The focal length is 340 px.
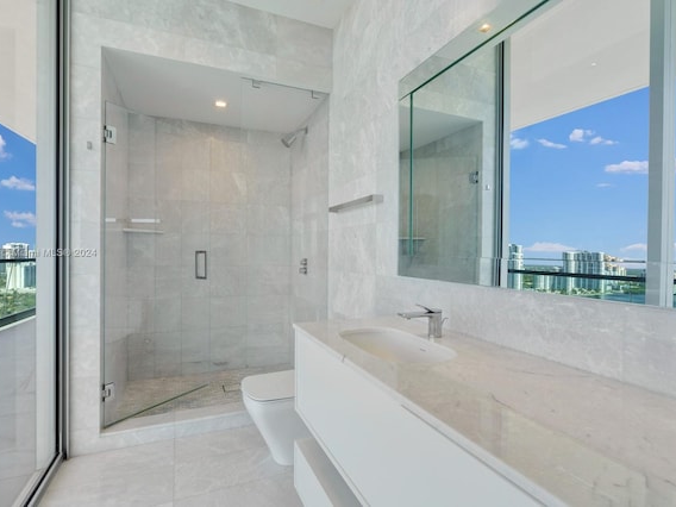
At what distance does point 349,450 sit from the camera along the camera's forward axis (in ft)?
3.37

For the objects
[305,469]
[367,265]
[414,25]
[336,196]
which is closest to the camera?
[305,469]

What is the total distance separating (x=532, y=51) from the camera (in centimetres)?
111

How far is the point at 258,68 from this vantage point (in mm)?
2276

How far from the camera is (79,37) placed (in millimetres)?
1834

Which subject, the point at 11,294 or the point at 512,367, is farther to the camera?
the point at 11,294

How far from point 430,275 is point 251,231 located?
5.11 ft

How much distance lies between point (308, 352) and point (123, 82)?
7.31 ft

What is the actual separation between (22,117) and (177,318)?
5.26ft

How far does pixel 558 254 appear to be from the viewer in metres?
1.04

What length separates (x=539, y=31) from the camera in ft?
3.57

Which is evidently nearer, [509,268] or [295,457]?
[509,268]

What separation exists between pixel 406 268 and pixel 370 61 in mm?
1252

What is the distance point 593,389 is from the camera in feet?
2.67

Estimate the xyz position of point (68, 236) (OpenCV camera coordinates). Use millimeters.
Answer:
(-1486, -95, 1838)

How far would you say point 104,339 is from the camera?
1980mm

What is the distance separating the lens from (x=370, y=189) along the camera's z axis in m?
2.01

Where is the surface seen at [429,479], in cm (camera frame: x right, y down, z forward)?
(18, 45, 69)

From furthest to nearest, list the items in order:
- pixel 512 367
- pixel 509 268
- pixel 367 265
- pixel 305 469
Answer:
pixel 367 265 → pixel 305 469 → pixel 509 268 → pixel 512 367

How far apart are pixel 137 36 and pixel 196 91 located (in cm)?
51

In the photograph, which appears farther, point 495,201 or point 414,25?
point 414,25

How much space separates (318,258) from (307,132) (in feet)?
3.44

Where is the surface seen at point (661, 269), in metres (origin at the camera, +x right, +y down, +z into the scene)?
(0.73, 0.04, 0.81)
